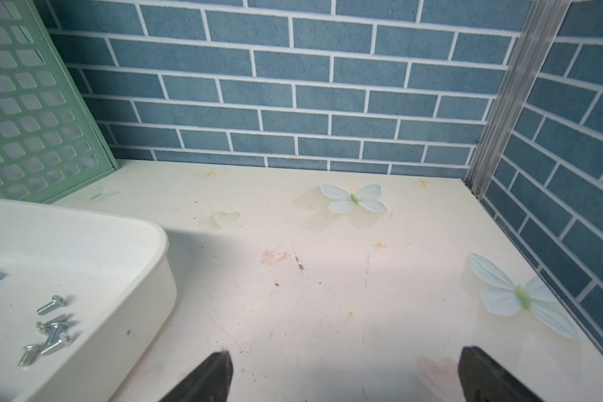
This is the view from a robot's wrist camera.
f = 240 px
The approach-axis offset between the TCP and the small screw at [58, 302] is 10.0 cm.
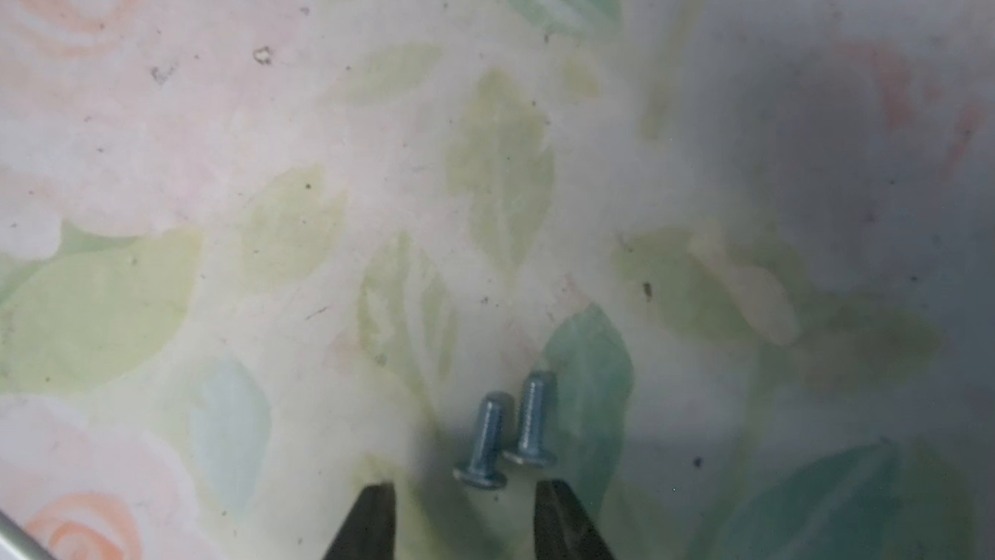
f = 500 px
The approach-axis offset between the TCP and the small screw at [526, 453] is 1.2 cm.
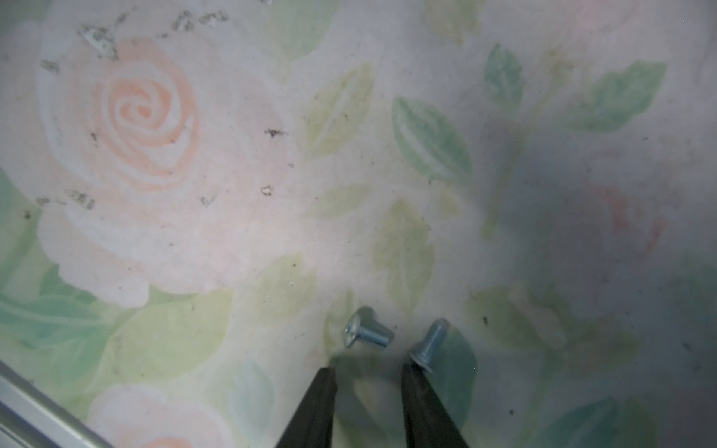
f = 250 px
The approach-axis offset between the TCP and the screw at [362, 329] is 0.8 cm.
